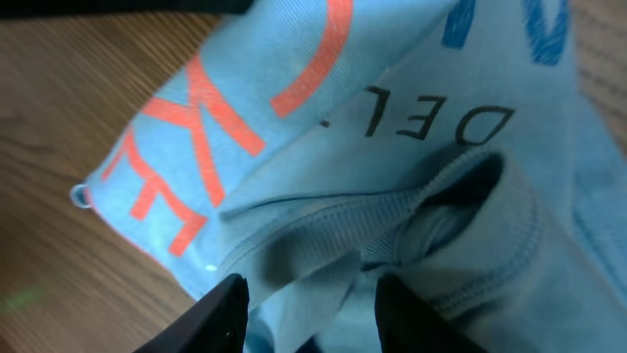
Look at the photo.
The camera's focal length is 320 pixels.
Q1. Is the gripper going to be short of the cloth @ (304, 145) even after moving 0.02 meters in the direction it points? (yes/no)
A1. Yes

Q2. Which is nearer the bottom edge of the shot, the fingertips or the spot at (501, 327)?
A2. The spot at (501, 327)

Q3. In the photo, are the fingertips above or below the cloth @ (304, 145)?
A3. Below

